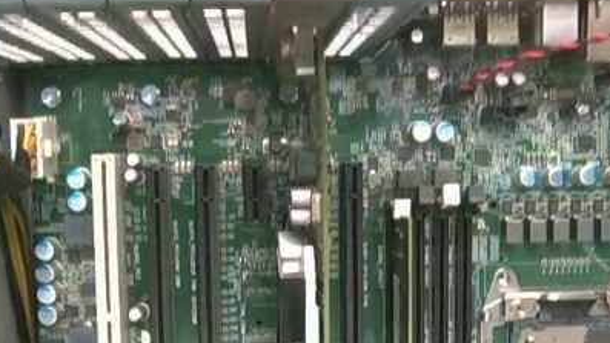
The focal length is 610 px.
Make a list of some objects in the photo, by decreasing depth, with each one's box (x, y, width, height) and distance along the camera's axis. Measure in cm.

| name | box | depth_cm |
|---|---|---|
| black RAM slot | [243, 163, 24, 62] | 25.6 |
| silver cylindrical capacitor | [513, 165, 26, 24] | 25.6 |
| silver cylindrical capacitor | [128, 303, 23, 20] | 25.6 |
| silver cylindrical capacitor | [407, 120, 26, 25] | 25.3 |
| silver cylindrical capacitor | [34, 237, 27, 24] | 25.2 |
| silver cylindrical capacitor | [290, 188, 22, 20] | 20.3 |

